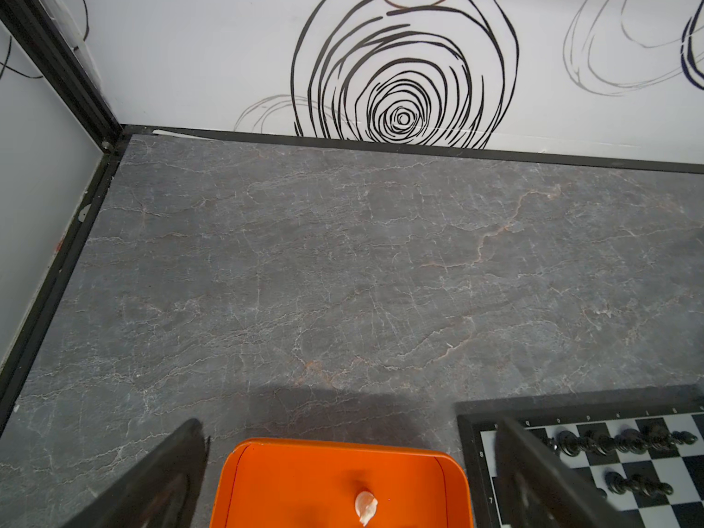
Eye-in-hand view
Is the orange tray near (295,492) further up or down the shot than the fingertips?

Down

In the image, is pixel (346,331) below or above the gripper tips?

Above

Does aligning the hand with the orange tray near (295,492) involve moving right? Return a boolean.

False

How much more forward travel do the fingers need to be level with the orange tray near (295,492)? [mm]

91

